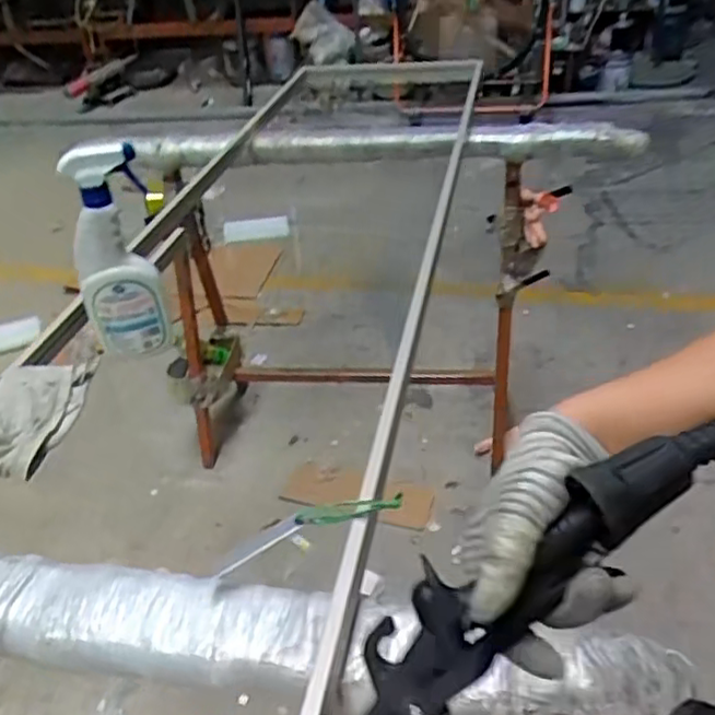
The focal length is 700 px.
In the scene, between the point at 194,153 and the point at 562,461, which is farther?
the point at 194,153

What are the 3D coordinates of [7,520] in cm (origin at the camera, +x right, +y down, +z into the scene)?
(-95.2, 44.4, 190.2)

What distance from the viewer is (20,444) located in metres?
0.725

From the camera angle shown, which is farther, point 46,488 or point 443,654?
point 46,488

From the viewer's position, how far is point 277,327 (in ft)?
8.086

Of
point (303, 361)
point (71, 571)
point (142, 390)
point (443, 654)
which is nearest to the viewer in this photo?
point (443, 654)

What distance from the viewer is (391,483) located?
1.836 metres

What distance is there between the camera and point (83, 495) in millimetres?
1844

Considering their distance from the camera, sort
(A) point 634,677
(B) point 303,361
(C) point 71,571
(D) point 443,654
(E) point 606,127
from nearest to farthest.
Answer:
(D) point 443,654 < (A) point 634,677 < (C) point 71,571 < (E) point 606,127 < (B) point 303,361

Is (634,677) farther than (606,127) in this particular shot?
No

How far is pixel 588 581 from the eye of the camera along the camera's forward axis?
362 mm

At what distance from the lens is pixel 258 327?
2.437m

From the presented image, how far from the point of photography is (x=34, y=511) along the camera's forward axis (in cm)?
187.7

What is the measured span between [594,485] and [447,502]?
4.800 ft

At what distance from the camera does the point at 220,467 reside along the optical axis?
76.75 inches

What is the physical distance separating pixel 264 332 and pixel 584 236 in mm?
1324

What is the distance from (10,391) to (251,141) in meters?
0.911

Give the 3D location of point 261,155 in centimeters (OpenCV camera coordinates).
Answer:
(-21.3, -44.8, 155.6)

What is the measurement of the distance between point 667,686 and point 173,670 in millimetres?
393

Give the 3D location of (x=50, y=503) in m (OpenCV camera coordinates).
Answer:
(-0.820, 0.390, 1.871)

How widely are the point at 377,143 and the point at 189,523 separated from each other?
1.086m

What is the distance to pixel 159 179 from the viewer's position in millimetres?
1644

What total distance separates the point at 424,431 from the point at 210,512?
2.082ft
